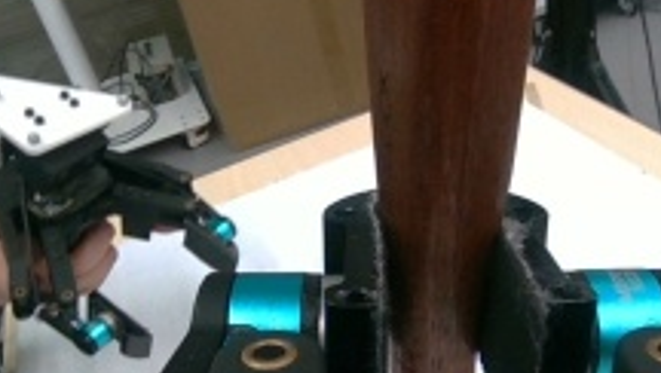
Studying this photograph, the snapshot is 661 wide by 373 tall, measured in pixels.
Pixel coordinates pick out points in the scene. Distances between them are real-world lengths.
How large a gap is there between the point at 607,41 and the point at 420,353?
2.432 meters

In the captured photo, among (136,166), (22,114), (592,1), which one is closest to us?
(22,114)

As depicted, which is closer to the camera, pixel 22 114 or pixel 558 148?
pixel 22 114

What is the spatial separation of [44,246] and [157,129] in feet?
6.017

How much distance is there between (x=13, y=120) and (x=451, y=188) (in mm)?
312

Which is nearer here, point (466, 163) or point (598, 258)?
point (466, 163)

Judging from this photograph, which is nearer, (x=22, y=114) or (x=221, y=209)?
(x=22, y=114)

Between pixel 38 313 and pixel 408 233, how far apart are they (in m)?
0.308

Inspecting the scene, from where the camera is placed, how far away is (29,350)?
521 mm

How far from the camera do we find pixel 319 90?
6.841 ft

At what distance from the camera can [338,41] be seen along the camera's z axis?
6.678 ft

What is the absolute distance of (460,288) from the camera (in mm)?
93

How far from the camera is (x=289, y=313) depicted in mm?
82

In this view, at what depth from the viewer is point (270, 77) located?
6.656 feet

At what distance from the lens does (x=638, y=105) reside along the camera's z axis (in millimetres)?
1899

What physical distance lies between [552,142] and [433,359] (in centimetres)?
53.5

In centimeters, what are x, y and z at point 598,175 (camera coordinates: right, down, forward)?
(22.1, -0.9, 53.9)

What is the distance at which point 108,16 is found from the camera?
2535 millimetres

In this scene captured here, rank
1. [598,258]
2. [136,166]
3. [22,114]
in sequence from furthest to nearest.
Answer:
1. [598,258]
2. [136,166]
3. [22,114]

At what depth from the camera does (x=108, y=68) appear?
261.7 centimetres

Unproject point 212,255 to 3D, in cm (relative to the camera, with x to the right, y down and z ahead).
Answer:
(-7.0, 4.1, 39.9)

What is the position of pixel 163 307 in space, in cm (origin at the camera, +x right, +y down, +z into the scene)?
(-13.1, 9.6, 52.8)

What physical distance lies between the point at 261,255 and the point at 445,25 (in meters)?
0.489
